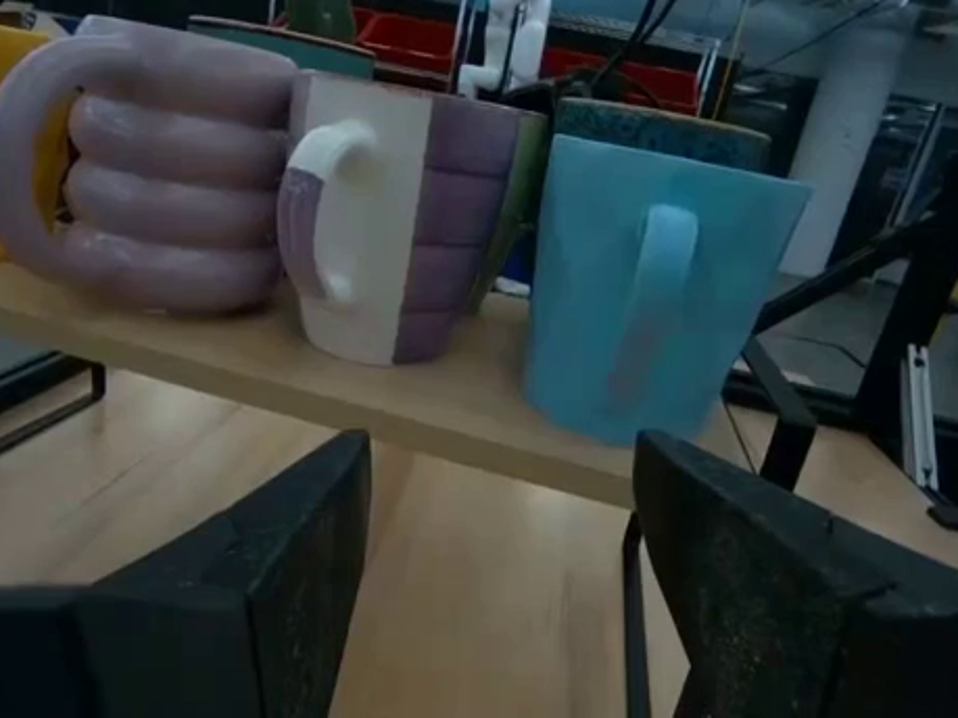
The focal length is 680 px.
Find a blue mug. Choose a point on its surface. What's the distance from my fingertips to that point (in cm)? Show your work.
Where the fingertips would meet: at (516, 467), depth ≈ 11.0 cm
Blue mug: at (664, 230), depth ≈ 18.7 cm
Ahead = object depth - fingertip depth = 18.7 - 11.0 = 7.7 cm
Right of the fingertips ≈ 4.8 cm
Down from the fingertips ≈ -5.2 cm
Distance = √(ahead² + right² + down²) = √(7.7² + 4.8² + (-5.2)²) = 10.5 cm
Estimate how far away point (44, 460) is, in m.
0.393
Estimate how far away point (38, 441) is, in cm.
40.8
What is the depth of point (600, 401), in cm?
23.5
